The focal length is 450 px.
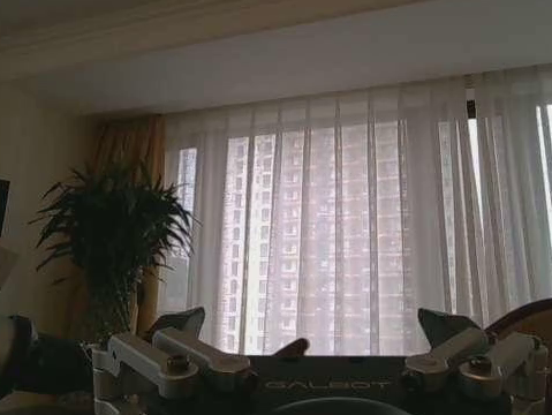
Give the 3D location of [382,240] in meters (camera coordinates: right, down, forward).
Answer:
(0.598, 0.186, 2.528)

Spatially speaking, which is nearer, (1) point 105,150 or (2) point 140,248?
(2) point 140,248

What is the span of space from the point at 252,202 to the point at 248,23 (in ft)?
3.661

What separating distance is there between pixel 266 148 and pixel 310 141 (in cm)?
29.3

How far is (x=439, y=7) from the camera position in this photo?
1872 mm

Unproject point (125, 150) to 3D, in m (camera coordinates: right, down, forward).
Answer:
(-1.030, -0.389, 3.113)

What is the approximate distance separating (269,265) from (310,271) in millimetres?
262

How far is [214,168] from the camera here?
9.954ft

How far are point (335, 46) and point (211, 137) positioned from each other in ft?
3.943

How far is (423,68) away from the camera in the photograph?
239.7 centimetres

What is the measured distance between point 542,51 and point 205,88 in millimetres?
1806

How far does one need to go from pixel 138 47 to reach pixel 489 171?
197.0 centimetres

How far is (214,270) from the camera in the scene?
284.3 cm

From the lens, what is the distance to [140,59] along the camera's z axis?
2.361 metres

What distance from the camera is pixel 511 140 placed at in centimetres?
245.1

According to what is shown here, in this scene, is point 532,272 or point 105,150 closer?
point 532,272

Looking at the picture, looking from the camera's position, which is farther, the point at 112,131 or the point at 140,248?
the point at 112,131

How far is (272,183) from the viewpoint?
9.336ft

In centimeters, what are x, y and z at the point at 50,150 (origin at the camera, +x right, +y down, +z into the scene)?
(-142.3, -36.0, 287.8)

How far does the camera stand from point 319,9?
1987mm

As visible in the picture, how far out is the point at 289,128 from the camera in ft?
9.505
